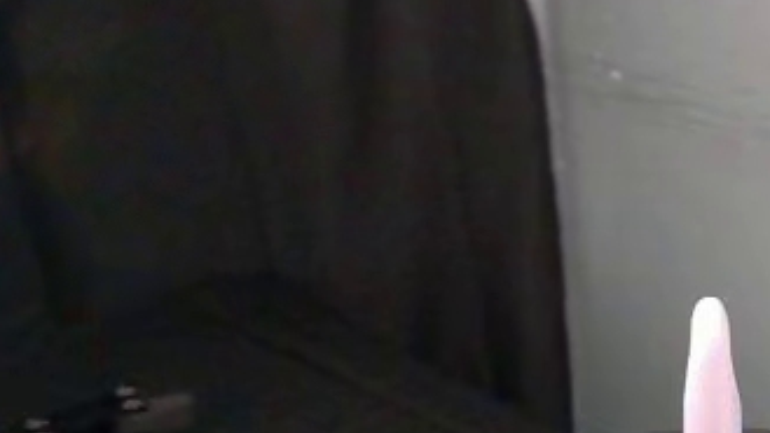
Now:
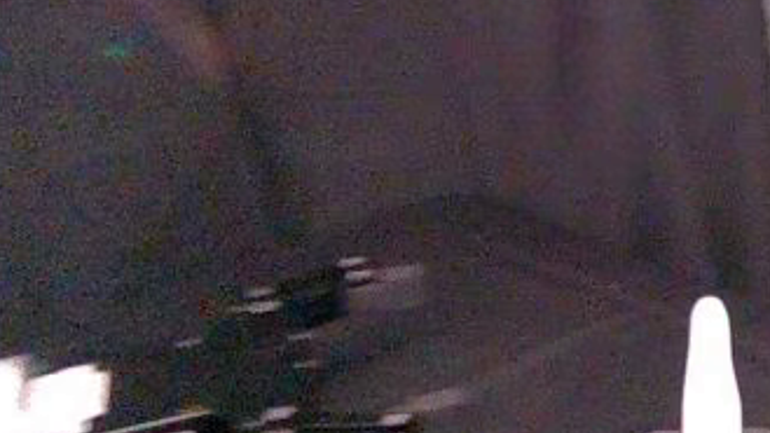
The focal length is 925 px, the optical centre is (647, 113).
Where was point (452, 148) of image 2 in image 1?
[241, 230]
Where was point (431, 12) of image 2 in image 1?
[228, 104]
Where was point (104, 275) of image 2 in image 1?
out of view
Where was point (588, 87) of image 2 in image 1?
[378, 177]
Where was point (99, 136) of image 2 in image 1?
out of view
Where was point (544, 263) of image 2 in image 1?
[318, 354]
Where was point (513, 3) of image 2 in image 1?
[310, 99]
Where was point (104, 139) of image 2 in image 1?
out of view
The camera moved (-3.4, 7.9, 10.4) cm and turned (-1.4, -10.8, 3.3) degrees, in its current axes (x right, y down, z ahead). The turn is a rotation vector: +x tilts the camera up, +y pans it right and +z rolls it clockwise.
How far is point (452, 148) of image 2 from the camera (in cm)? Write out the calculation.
Match in image 1: (241, 230)
Lens distortion: small
With the camera's turn undone = (241, 230) rotated by (1.4, 10.8, -3.3) degrees = (442, 218)
Shift in y = 218 - 148 = 70 px
Pixels from centre = 218 - 113 = 105 px
Depth = (focal length * move down - pixels from centre * move ahead) / shift = (925 * 7.9 - 105 * 10.4) / 70 = (7307.5 - 1092) / 70 = 6215.5 / 70 = 88.8 cm
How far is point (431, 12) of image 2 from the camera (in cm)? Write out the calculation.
Match in image 1: (228, 104)
Lens distortion: small
With the camera's turn undone = (228, 104) rotated by (1.4, 10.8, -3.3) degrees = (423, 100)
Shift in y = 100 - 12 = 88 px
Pixels from centre = 100 - 113 = -13 px
Depth = (focal length * move down - pixels from centre * move ahead) / shift = (925 * 7.9 - (-13) * 10.4) / 88 = (7307.5 - (-135.2)) / 88 = 7442.7 / 88 = 84.6 cm
